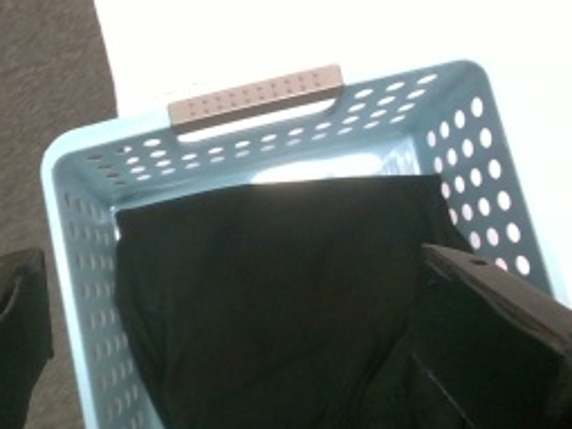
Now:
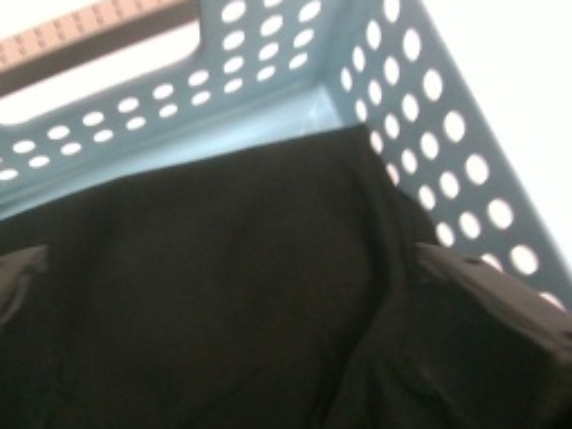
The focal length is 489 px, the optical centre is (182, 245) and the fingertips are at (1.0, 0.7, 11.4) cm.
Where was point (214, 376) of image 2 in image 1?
[297, 338]
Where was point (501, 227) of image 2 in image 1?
[512, 241]
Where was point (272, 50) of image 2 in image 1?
[381, 113]
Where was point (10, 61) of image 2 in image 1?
[210, 113]
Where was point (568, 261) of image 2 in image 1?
[548, 268]
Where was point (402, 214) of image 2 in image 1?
[451, 240]
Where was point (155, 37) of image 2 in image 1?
[307, 104]
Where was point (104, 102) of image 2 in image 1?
[254, 135]
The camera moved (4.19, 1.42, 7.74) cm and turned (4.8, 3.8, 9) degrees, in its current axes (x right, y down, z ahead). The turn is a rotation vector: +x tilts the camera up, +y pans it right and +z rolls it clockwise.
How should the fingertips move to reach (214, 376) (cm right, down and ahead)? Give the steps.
In image 1: (297, 338)
Lens distortion: small
With the camera's turn undone = (297, 338) rotated by (-4.8, -3.8, -9) degrees = (281, 363)
Shift in x = 281 - 214 = 67 px
Pixels from centre = 281 - 182 = 99 px
Depth = (focal length · move right - pixels from centre · move ahead) / shift = (489 · 4.19 - 99 · 7.74) / 67 = (2048.91 - 766.26) / 67 = 1282.65 / 67 = 19.1 cm
Right of the camera = (x - centre x) · depth / focal length = (214 - 182) · 19.1 / 489 = 1.2 cm
Down from the camera = (y - centre y) · depth / focal length = (376 - 245) · 19.1 / 489 = 5.1 cm
Offset = (right, down, depth) - fingertips = (1.2, 5.1, 19.1) - (1.0, 0.7, 11.4) = (0.2, 4.4, 7.7) cm
Between the fingers? no
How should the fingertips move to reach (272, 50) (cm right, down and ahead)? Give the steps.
In image 1: (381, 113)
Lens distortion: small
With the camera's turn undone = (381, 113) rotated by (-4.8, -3.8, -9) degrees = (322, 133)
Shift in y = 133 - 50 = 83 px
Pixels from centre = 133 - 245 = -112 px
Depth = (focal length · move down - pixels from centre · move ahead) / shift = (489 · 1.42 - (-112) · 7.74) / 83 = (694.38 - (-866.88)) / 83 = 1561.26 / 83 = 18.8 cm
Right of the camera = (x - centre x) · depth / focal length = (272 - 182) · 18.8 / 489 = 3.5 cm
Down from the camera = (y - centre y) · depth / focal length = (50 - 245) · 18.8 / 489 = -7.5 cm
Offset = (right, down, depth) - fingertips = (3.5, -7.5, 18.8) - (1.0, 0.7, 11.4) = (2.5, -8.2, 7.4) cm
Between the fingers? no
